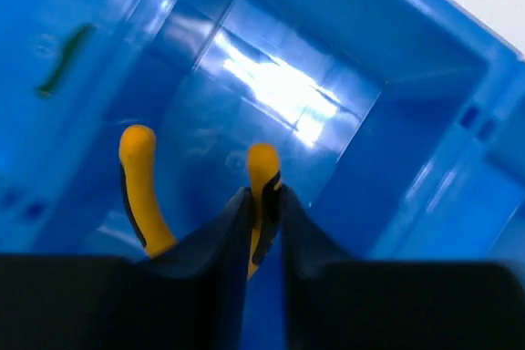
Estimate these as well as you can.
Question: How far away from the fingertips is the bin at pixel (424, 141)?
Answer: Approx. 8.6 centimetres.

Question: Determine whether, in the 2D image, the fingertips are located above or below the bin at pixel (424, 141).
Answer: Below.

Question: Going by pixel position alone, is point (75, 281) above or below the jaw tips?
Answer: Below.

